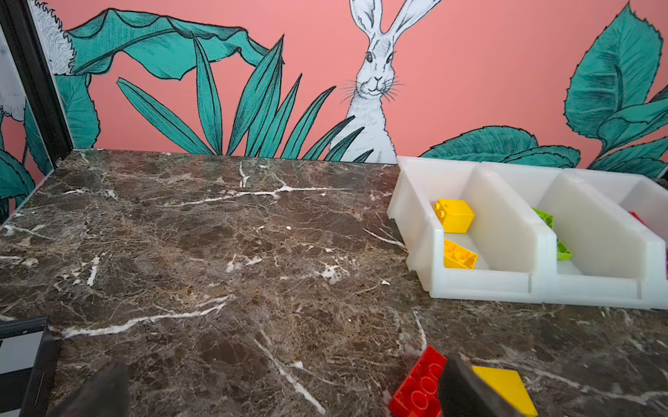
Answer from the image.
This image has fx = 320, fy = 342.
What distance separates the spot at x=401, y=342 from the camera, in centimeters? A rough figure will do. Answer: 34 cm
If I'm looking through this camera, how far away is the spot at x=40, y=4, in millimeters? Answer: 381 mm
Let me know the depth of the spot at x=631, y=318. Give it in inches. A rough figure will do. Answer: 17 in
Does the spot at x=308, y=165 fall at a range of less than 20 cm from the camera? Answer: No
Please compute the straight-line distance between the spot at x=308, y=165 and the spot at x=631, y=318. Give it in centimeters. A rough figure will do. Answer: 44 cm
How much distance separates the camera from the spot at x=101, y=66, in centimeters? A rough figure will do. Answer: 44 cm
